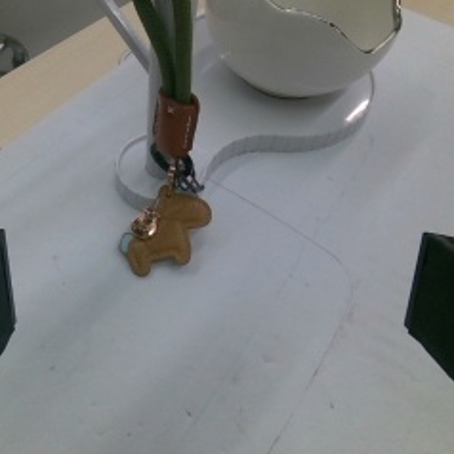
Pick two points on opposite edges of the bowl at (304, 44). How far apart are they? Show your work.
Actual span ≈ 10.8 cm
Edges: (220, 46), (390, 46)
Span in pixels = 390 - 220 = 170 px
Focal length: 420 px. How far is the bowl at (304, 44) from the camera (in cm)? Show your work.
Depth = focal length · actual span / span in pixels = 420 · 10.8 / 170 = 26.7 cm
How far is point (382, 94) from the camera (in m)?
0.343
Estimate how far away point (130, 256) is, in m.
0.239
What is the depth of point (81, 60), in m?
0.377
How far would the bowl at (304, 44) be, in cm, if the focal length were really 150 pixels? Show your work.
Depth = focal length · actual span / span in pixels = 150 · 10.8 / 170 = 9.5 cm
